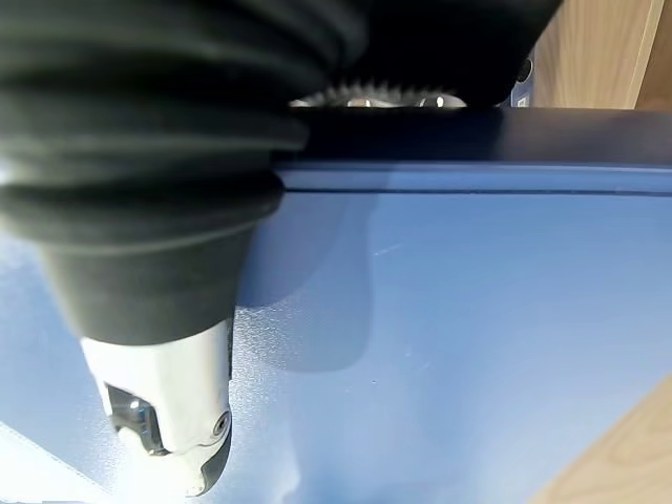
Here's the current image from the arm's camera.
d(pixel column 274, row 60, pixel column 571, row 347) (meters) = 0.10
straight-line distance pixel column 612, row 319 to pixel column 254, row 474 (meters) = 0.15
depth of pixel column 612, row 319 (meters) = 0.08
